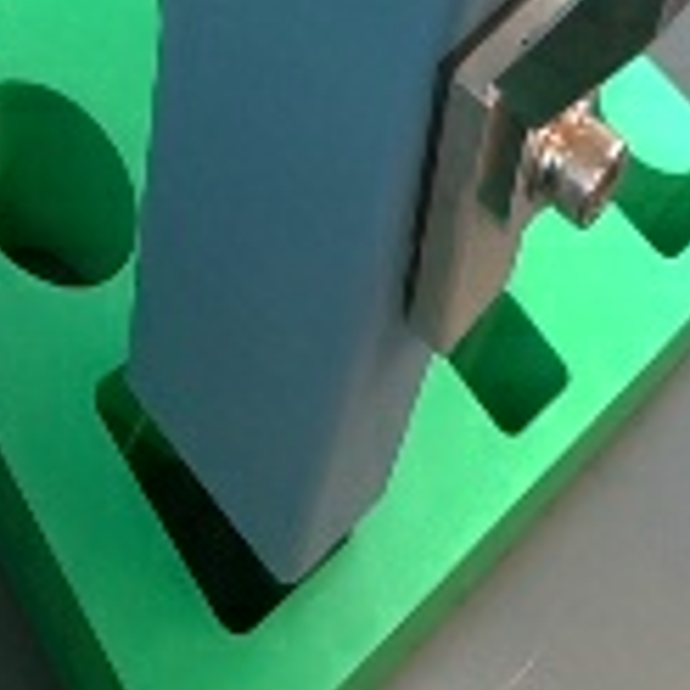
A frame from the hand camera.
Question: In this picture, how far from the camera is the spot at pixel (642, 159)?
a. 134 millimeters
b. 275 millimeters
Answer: b. 275 millimeters

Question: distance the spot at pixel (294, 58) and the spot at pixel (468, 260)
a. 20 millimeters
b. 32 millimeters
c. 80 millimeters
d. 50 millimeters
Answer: b. 32 millimeters

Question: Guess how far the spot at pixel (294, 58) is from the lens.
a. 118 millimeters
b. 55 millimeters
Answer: a. 118 millimeters

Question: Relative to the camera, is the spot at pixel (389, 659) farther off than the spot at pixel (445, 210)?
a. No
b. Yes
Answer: b. Yes

